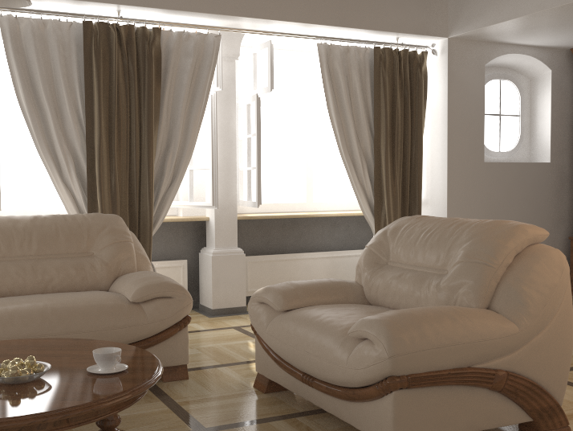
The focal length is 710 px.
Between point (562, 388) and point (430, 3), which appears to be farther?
point (430, 3)

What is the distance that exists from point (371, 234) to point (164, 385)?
3543 mm

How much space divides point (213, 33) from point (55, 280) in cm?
255

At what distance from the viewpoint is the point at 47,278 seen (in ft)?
13.2

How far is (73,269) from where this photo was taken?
13.4 ft

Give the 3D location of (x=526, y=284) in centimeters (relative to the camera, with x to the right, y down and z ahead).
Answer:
(100, 29, 300)

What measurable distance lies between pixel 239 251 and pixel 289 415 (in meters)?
2.66

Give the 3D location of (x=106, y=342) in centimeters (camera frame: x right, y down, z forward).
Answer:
(-79, 55, 308)

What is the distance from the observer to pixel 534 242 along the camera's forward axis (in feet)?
10.4

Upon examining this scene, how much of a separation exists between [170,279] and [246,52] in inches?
111

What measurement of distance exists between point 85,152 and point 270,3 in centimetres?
177

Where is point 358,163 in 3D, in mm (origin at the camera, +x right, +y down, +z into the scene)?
(600, -433, 5974)

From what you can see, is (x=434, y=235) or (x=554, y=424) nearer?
(x=554, y=424)

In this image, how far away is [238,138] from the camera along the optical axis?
6320mm

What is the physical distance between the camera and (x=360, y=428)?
2.86 metres

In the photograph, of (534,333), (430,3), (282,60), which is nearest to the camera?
(534,333)

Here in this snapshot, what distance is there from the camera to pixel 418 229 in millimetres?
3576

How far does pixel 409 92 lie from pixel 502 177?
1.20 metres

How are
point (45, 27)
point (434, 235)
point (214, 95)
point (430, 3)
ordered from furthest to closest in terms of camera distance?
point (430, 3), point (214, 95), point (45, 27), point (434, 235)

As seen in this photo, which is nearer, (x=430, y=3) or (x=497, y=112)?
(x=430, y=3)

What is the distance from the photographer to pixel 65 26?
16.0ft

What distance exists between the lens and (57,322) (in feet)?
11.7

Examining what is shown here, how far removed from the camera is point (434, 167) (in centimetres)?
633
